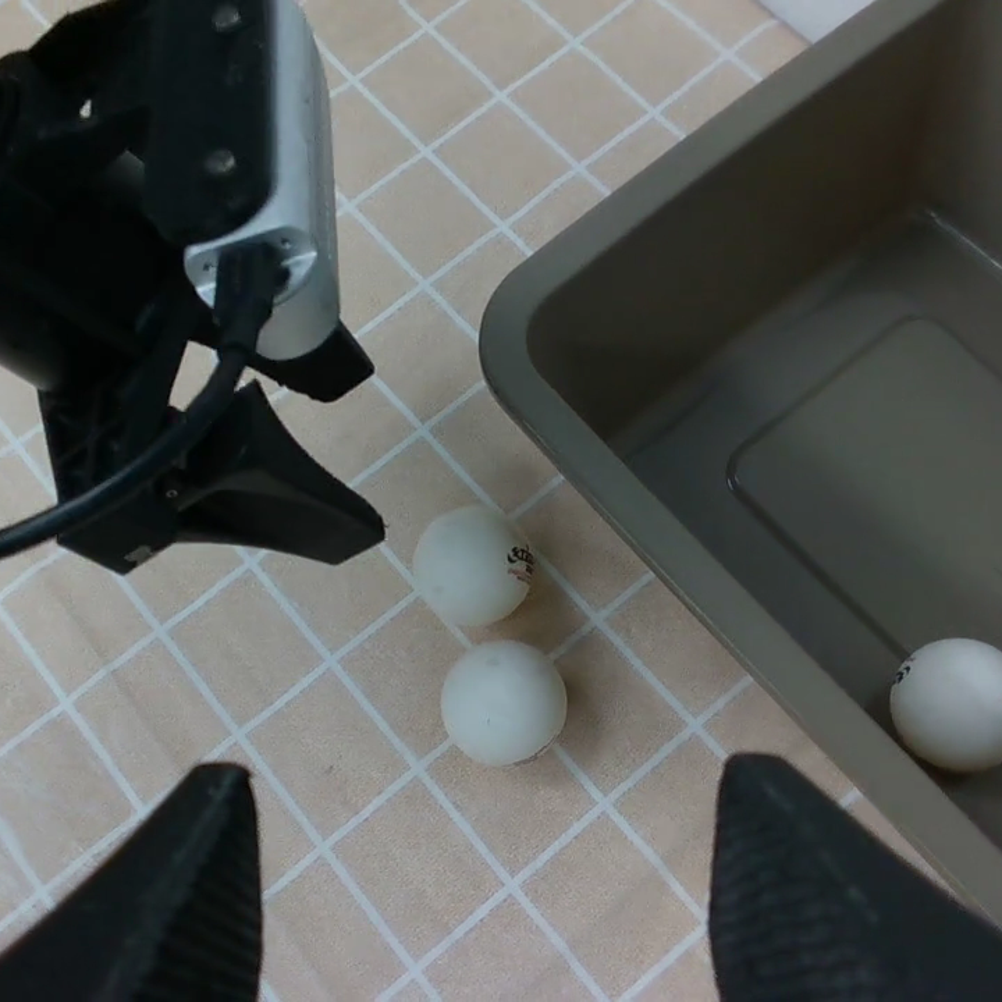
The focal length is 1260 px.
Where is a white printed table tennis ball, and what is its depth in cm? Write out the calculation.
Location: (959, 697)
Endpoints: (961, 639), (961, 771)
Apparent size = 771 − 639 = 132 px
Actual size ≈ 3.9 cm
Depth = focal length × actual size ÷ apparent size = 1260 × 3.9 ÷ 132 = 37.2 cm
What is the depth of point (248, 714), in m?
0.428
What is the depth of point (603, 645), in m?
0.427
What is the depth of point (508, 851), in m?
0.404
